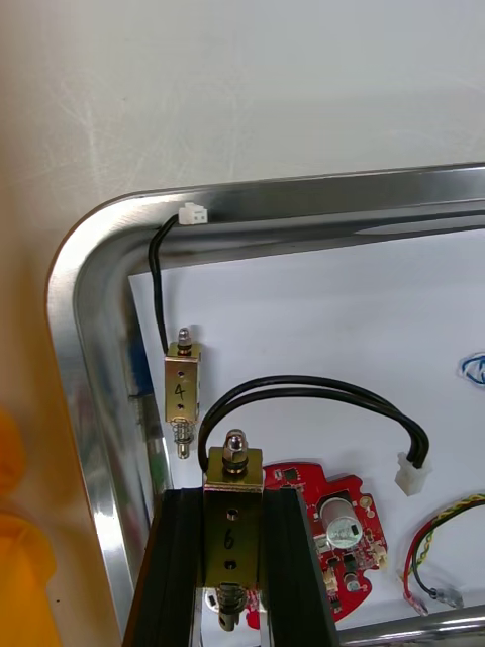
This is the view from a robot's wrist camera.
Operator: Guess how far the point at (116, 176) is from the lens. Give it in cm. Answer in JSON.
Robot: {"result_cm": 15.1}
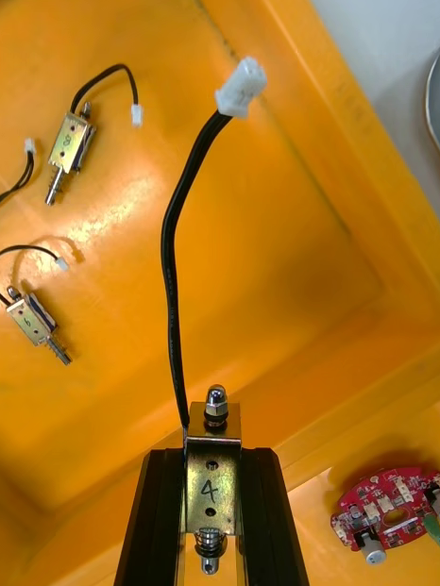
Operator: Guess how far the point at (386, 209) is from the lens. Give it in cm. Answer in JSON.
Robot: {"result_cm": 16.7}
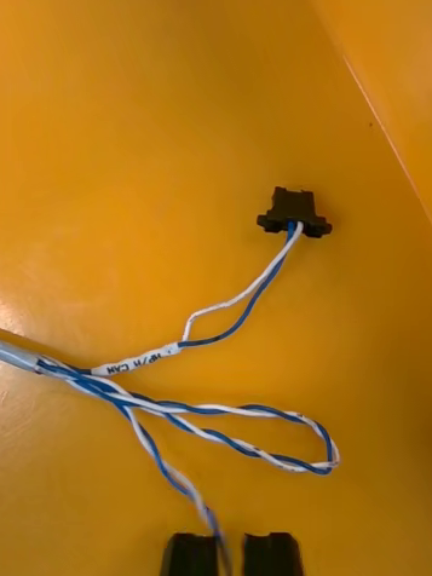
Operator: Guess how far the point at (234, 499) is from the lens. Give it in cm. Answer in JSON.
Robot: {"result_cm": 11.2}
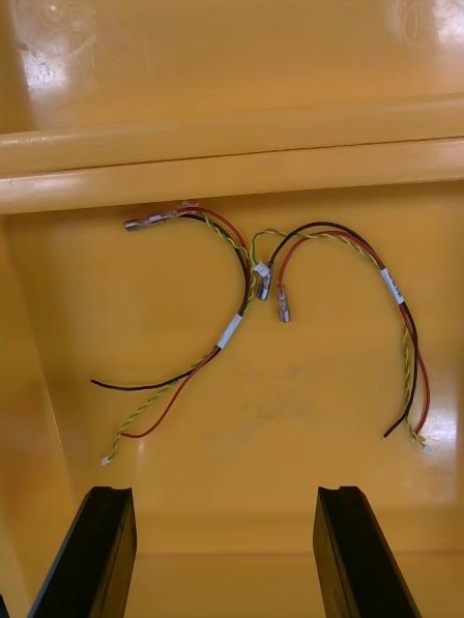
Operator: Guess how far the point at (430, 6) is from the lens. Give it in cm. Answer in JSON.
Robot: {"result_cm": 19.0}
